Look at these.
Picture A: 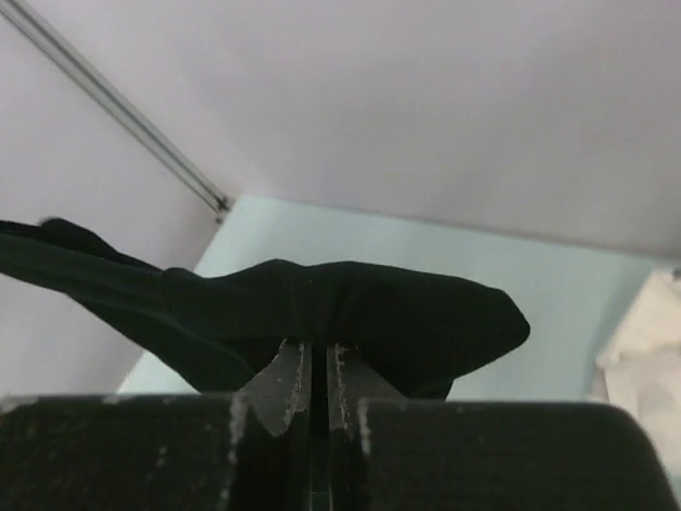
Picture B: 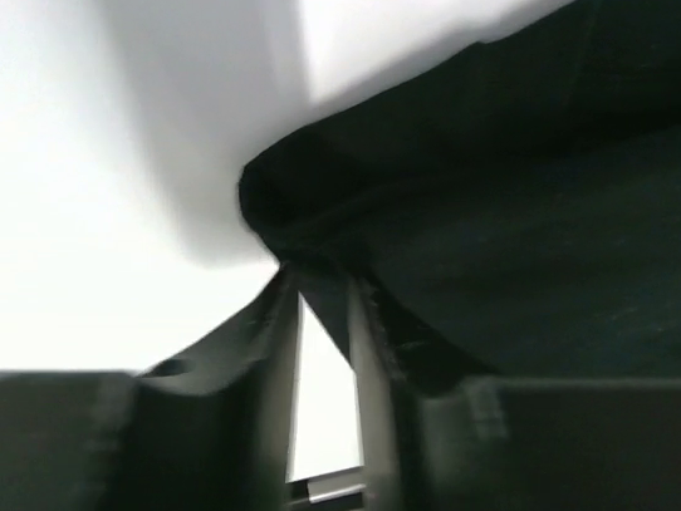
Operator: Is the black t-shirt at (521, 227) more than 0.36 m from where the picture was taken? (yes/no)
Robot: No
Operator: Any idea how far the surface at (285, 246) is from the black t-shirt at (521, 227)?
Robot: About 0.079 m apart.
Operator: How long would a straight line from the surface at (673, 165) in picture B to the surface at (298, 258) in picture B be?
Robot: roughly 0.127 m
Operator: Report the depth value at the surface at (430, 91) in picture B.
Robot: Its depth is about 0.137 m.
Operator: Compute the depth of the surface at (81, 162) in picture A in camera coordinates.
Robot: Estimated at 0.751 m.
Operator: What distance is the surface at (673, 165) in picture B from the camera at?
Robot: About 0.163 m.
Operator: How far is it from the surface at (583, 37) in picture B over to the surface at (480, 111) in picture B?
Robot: approx 0.033 m
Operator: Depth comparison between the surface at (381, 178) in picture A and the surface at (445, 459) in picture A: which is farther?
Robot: My answer is the surface at (381, 178) in picture A.
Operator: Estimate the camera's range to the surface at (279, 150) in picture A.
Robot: That's 0.705 m.
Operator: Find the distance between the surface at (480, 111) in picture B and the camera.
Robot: 0.141 m, roughly.
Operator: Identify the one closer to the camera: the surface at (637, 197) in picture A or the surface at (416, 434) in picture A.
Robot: The surface at (416, 434) in picture A is in front.
